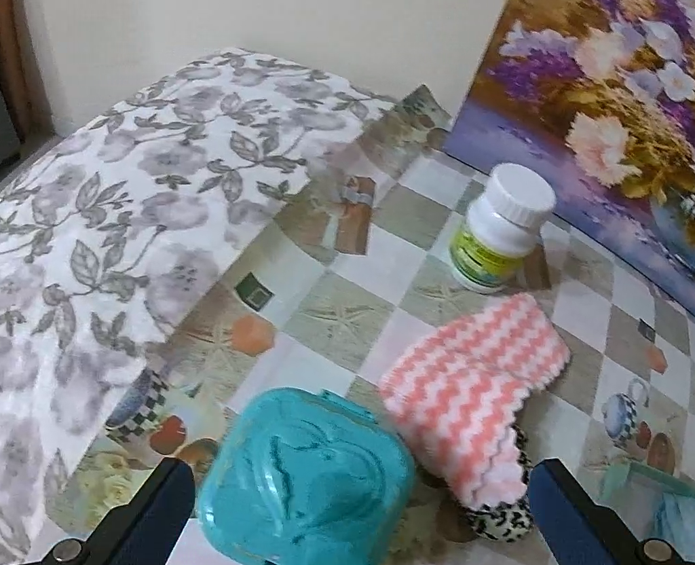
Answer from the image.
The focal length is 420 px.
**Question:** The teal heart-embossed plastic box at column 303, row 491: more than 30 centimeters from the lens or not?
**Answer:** no

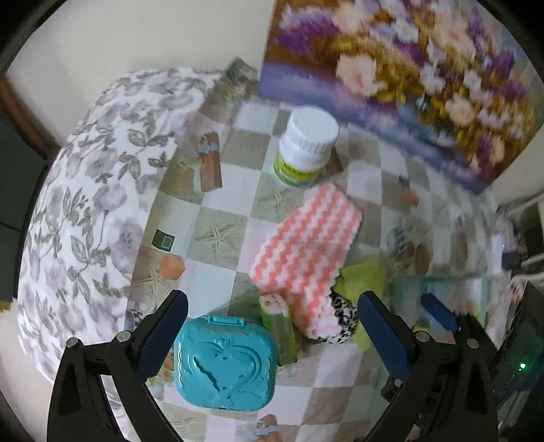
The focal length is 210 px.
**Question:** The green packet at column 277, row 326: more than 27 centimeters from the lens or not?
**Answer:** no

